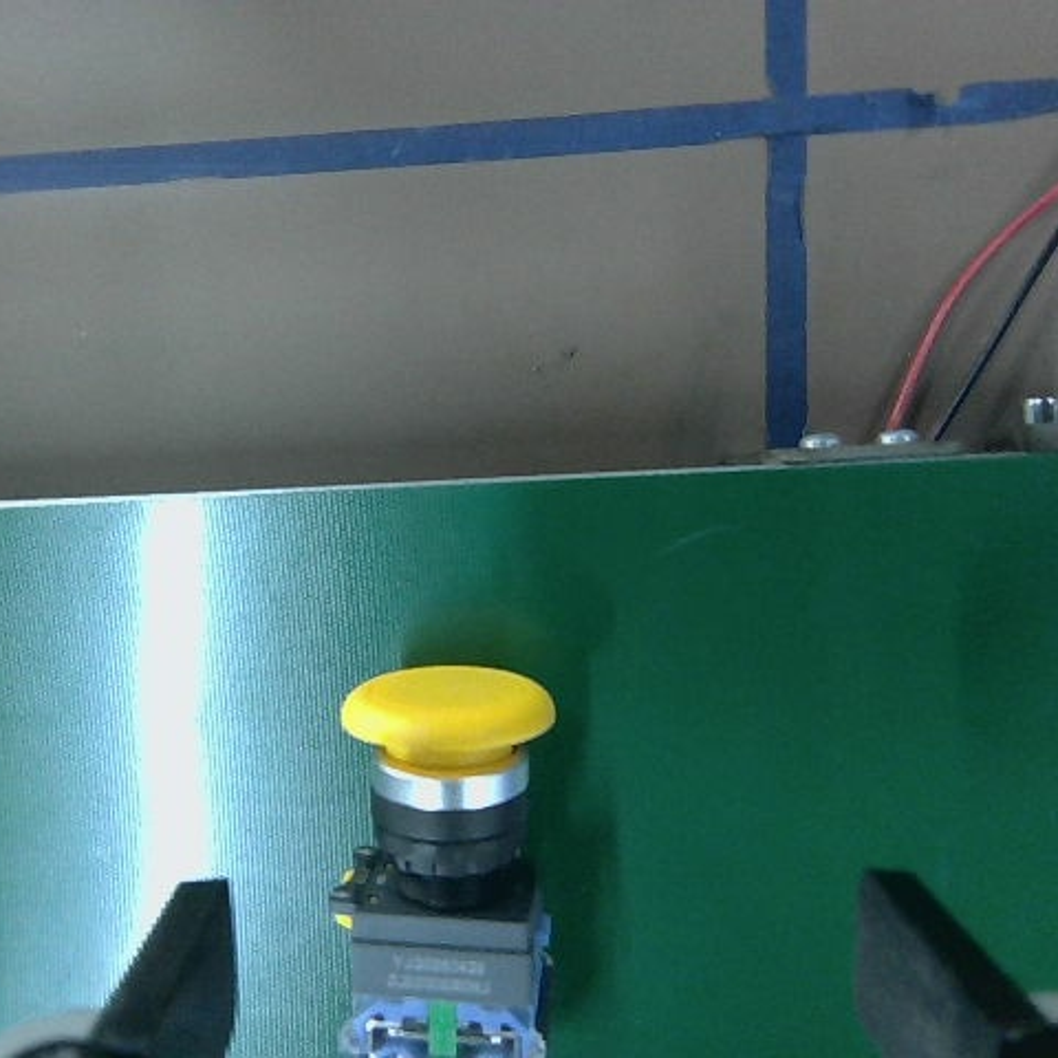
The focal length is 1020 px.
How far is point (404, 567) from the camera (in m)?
0.206
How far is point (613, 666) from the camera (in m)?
0.202
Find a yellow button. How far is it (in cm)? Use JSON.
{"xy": [446, 717], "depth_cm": 18.4}
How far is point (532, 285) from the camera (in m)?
0.266
